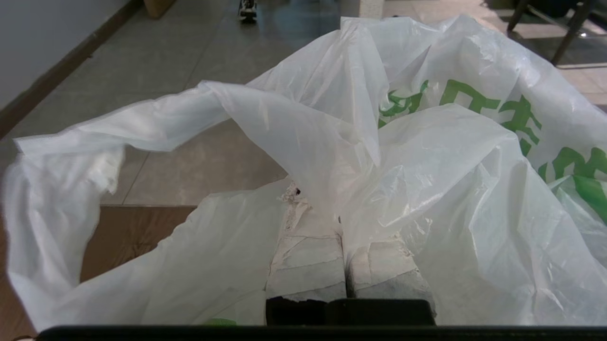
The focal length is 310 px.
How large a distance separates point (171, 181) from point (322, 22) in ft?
4.488

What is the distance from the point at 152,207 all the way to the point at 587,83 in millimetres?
1848

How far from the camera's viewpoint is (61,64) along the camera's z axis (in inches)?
55.96

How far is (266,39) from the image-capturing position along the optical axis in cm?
170.3

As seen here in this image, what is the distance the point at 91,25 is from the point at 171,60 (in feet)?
1.714

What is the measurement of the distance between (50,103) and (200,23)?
37.24 inches

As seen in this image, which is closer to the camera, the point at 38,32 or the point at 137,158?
the point at 137,158

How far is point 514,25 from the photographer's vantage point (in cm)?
172.4

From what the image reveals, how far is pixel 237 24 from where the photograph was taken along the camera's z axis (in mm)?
1857

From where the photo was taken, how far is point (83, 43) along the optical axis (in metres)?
1.558

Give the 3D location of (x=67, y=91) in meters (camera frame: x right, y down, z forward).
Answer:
(-1.068, -0.357, 1.364)

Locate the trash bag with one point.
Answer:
[427,190]

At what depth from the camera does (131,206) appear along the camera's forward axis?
92.0 centimetres

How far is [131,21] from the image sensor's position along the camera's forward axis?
75.32 inches

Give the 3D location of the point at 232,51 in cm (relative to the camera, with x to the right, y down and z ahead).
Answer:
(-38.5, -62.9, 161.0)

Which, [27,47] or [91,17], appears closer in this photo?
[27,47]

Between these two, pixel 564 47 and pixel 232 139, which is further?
pixel 564 47

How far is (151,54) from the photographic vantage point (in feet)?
5.240
